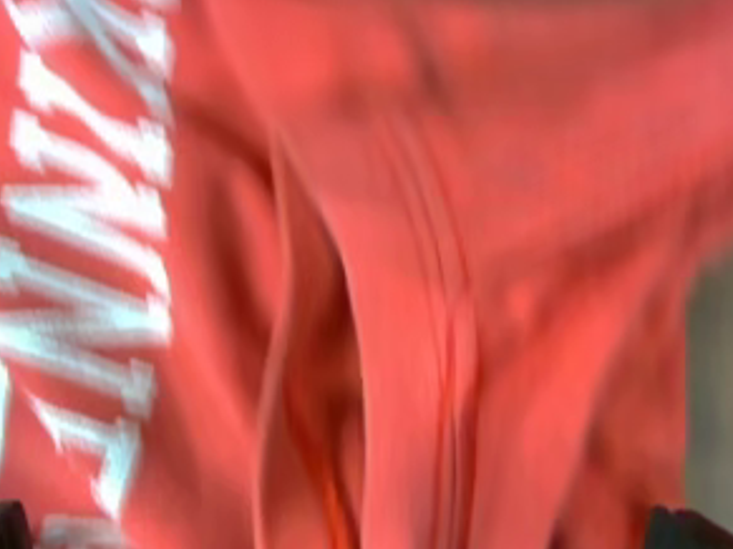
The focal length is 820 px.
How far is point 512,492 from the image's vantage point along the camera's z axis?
0.180 meters

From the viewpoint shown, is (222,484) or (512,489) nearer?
(512,489)

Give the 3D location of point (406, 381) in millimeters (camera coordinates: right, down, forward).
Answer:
(9, 23, 175)

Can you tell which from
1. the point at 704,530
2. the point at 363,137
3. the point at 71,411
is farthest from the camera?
the point at 71,411

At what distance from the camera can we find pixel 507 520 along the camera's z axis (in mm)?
180

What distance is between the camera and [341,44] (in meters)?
0.180

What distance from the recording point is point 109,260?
0.195m

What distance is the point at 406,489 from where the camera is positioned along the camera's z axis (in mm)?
177

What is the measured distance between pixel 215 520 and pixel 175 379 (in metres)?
0.036

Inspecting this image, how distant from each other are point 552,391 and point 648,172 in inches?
2.07

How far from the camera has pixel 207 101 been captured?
187 millimetres

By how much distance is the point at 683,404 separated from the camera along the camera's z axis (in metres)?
0.205

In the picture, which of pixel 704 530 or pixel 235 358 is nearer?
pixel 704 530

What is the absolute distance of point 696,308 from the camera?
21.2 centimetres

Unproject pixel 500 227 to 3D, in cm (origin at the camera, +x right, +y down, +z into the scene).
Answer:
(2.9, -1.0, 17.6)

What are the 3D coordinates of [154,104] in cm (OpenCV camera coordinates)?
(-4.8, -3.9, 18.5)

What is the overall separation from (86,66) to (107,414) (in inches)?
3.28

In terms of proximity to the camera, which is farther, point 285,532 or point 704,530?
point 285,532

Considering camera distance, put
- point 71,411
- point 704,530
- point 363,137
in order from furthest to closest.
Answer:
1. point 71,411
2. point 363,137
3. point 704,530

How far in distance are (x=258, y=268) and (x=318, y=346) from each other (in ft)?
0.077

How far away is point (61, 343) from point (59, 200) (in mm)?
35

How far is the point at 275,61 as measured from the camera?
0.181m

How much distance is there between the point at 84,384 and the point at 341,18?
0.107 meters
